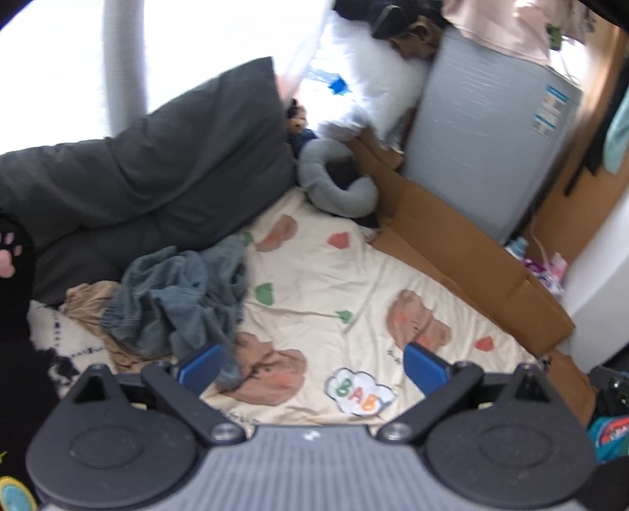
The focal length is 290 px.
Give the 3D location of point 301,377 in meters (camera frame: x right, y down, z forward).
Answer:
(-0.031, 0.236, 0.627)

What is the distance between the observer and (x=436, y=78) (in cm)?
69.4

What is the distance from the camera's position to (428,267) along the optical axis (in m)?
0.969

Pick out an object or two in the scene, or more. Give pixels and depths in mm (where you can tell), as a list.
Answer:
- grey neck pillow (332, 188): 860 mm
- white patterned cloth (59, 342)
- crumpled grey-blue garment (177, 299): 535 mm
- tan garment (85, 299): 479 mm
- cream bear-print sheet (334, 283): 814 mm
- grey appliance (484, 130): 674 mm

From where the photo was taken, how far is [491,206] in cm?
77.3

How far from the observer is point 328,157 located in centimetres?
90.0

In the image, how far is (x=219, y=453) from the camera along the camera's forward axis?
0.165 ft

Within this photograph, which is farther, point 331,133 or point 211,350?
point 331,133

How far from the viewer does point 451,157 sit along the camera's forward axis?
2.605ft

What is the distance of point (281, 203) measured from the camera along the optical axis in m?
0.896

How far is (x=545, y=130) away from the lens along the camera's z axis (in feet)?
1.757

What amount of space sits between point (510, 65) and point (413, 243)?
0.711m

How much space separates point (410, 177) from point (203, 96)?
703 mm

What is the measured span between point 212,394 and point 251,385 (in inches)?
3.47

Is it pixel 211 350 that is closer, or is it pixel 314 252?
pixel 211 350

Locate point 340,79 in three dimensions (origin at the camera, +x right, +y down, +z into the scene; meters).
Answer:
(0.098, -0.748, 0.956)

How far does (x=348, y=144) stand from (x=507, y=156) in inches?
21.53

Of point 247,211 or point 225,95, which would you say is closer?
point 225,95
